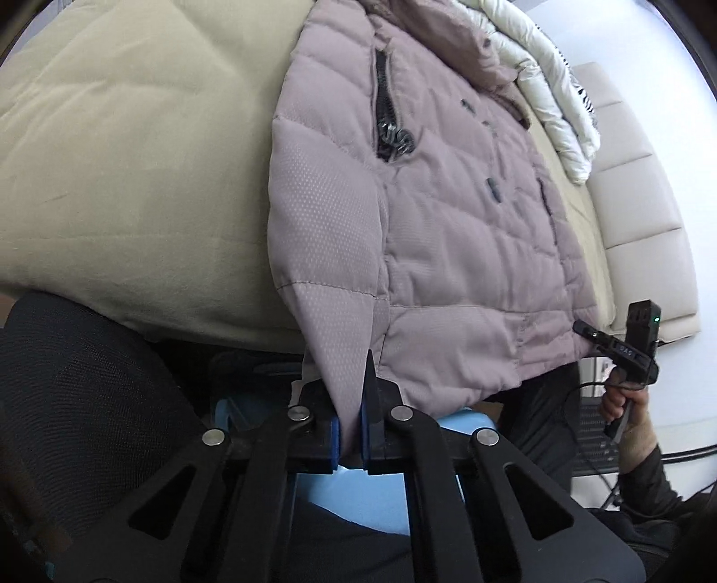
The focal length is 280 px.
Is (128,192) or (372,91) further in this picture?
(372,91)

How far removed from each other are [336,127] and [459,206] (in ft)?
0.306

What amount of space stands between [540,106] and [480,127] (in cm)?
79.7

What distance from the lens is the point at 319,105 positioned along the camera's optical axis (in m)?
0.108

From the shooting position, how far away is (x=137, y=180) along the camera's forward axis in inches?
3.17

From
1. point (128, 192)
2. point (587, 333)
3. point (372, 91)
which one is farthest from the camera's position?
point (587, 333)

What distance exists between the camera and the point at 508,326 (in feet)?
0.635

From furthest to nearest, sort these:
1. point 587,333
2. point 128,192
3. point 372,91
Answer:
point 587,333
point 372,91
point 128,192

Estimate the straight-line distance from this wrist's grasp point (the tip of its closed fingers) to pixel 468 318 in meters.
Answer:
0.080

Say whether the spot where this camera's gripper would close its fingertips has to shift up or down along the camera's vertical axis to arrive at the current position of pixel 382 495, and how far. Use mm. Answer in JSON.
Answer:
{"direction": "down", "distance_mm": 116}

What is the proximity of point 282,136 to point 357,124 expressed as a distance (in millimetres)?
50

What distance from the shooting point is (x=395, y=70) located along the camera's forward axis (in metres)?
0.157

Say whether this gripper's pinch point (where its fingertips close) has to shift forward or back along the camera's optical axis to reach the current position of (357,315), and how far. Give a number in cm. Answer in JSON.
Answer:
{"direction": "back", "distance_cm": 3.5}

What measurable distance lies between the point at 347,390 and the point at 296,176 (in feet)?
0.242

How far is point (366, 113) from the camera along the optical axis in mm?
133

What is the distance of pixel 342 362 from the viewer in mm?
84

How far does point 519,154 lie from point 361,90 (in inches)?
9.51

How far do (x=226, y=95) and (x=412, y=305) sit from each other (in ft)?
0.483

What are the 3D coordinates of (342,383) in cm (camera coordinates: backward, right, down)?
(-8.1, -0.4, 2.7)

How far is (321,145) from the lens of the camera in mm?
105

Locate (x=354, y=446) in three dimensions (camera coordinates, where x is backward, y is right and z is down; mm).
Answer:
(-80, 0, 49)

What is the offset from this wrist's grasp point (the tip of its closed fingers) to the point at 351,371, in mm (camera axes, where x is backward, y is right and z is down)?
(46, -1, -11)

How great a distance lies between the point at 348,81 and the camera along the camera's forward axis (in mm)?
127

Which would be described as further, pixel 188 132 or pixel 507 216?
pixel 507 216

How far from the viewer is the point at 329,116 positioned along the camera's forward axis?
0.111 meters

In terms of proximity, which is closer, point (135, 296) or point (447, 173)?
point (135, 296)

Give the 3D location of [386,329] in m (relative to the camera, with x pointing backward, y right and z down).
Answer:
(-0.126, 0.015, 0.016)
